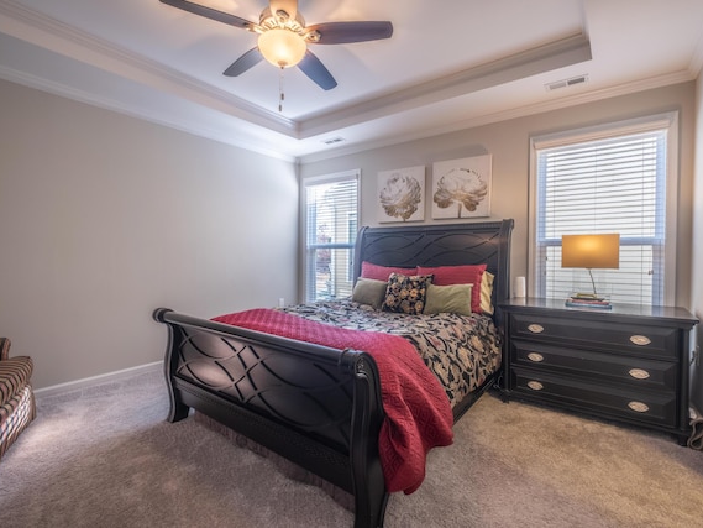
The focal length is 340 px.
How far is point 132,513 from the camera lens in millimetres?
1626

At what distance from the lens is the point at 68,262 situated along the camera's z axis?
2998 mm

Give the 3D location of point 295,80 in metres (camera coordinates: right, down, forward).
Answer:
(-0.52, -1.70, 3.20)

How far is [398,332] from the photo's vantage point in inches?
87.6

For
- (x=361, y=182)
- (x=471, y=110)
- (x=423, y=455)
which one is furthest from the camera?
(x=361, y=182)

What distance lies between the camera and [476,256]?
356 centimetres

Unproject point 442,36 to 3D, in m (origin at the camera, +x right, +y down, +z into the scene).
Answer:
(0.67, -1.68, 2.56)

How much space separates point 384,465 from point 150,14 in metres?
3.06

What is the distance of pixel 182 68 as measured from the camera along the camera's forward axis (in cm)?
298

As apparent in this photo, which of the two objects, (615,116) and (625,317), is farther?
(615,116)

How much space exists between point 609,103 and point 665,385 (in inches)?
90.9

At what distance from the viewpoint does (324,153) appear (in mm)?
4888

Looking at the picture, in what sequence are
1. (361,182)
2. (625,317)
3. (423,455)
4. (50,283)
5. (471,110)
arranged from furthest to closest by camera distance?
(361,182), (471,110), (50,283), (625,317), (423,455)

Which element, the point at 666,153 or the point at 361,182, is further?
the point at 361,182

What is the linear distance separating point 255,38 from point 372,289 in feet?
7.80

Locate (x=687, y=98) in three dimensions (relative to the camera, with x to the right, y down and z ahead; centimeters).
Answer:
(260, -128, 273)

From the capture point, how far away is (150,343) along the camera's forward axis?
357 centimetres

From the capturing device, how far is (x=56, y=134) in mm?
2919

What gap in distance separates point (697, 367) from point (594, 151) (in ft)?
6.14

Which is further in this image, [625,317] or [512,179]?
[512,179]

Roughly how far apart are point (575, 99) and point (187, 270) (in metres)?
4.23

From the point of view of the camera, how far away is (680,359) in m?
2.28

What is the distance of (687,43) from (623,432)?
267 centimetres
